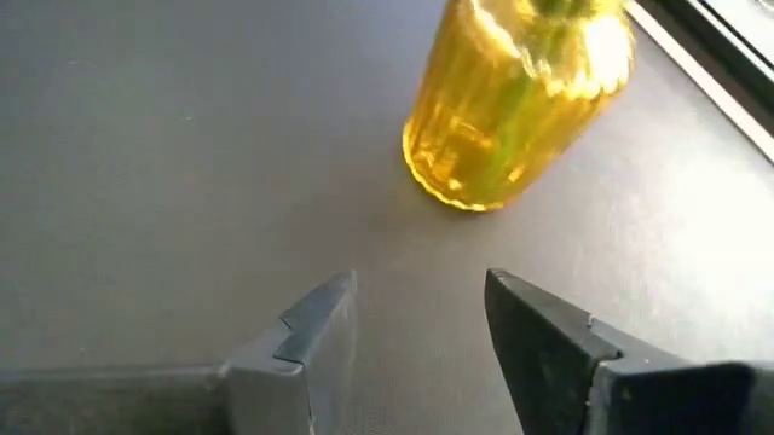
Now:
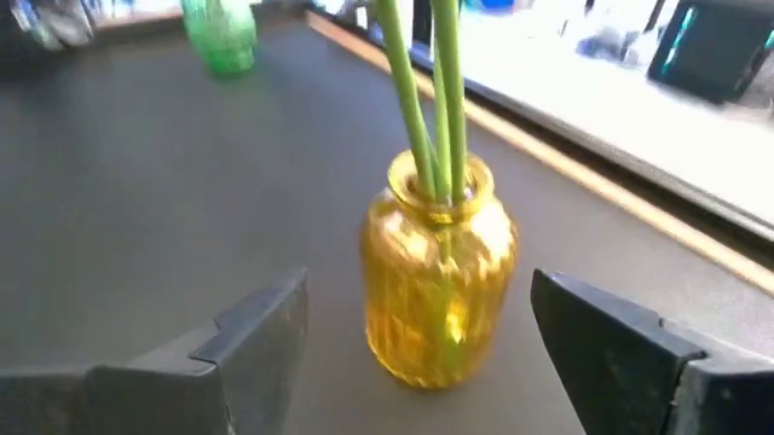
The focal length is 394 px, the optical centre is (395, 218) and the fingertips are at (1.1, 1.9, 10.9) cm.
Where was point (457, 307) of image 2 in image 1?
[526, 121]
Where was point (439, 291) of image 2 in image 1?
[514, 93]
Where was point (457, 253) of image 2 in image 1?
[556, 52]
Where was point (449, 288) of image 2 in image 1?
[527, 92]
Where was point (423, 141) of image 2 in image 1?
out of view
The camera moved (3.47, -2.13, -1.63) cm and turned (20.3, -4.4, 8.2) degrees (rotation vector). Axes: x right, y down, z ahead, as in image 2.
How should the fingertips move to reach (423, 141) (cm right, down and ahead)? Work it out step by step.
Match in image 1: out of view, so can't triangulate
Estimated depth ≈ 11.6 cm
Right of the camera = (x - centre x) × depth / focal length = (423 - 395) × 11.6 / 394 = 0.8 cm
Down from the camera = (y - centre y) × depth / focal length = (141 - 218) × 11.6 / 394 = -2.3 cm
From the fingertips = (right, down, depth) - fingertips = (0.8, -2.3, 11.6) - (1.1, 1.9, 10.9) = (-0.3, -4.2, 0.7) cm
Between the fingers? no
